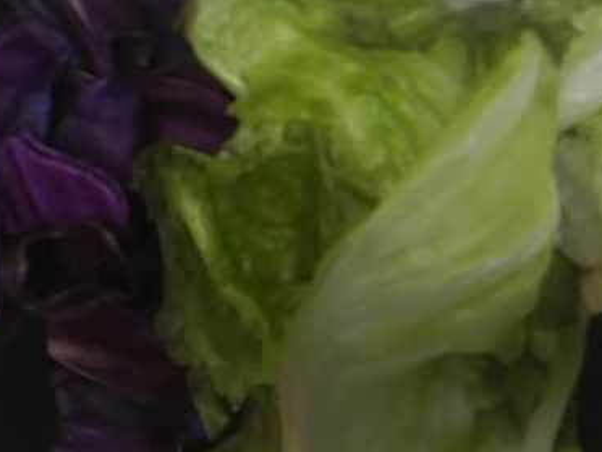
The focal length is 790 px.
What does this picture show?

It is a close-up of pale and bright green lettuce leaves next to a pile of dark purple leafy pieces that look like red cabbage.

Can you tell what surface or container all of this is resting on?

No, the leaves fill nearly the whole view, and only dark areas show at the lower edges.

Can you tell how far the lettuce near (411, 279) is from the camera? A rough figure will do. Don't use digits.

Eleven centimetres

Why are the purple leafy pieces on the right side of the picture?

They're on the left side.

